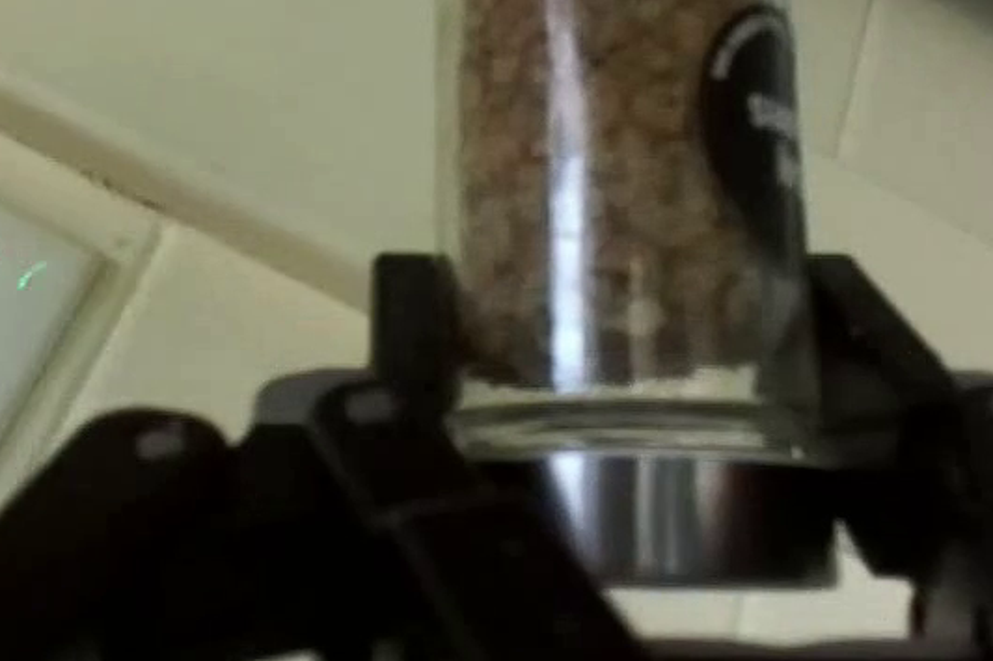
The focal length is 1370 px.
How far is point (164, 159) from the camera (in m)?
0.32
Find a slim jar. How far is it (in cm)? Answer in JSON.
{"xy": [613, 99], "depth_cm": 14.9}
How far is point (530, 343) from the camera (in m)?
0.14
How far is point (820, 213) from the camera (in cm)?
37.3
